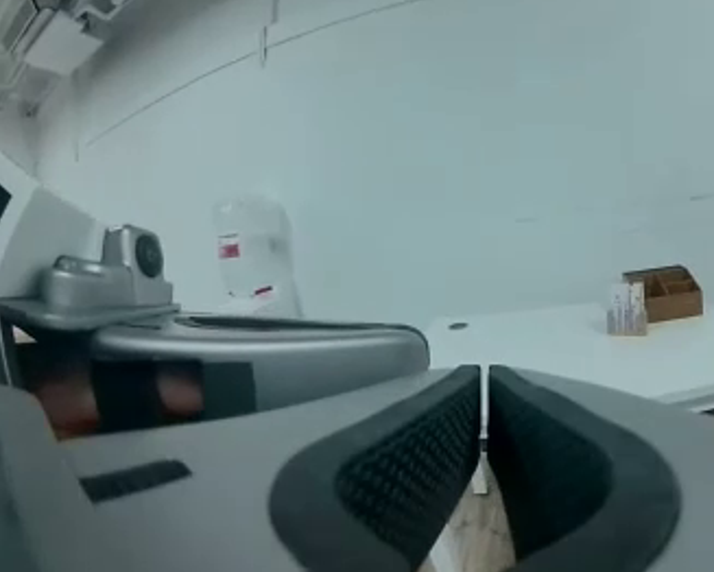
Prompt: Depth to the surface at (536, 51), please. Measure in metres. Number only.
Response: 1.0

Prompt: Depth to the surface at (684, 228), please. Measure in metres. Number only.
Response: 0.8

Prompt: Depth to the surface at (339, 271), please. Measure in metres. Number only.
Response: 1.6

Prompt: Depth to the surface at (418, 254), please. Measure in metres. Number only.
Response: 1.4

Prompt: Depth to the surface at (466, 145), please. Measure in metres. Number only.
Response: 1.2

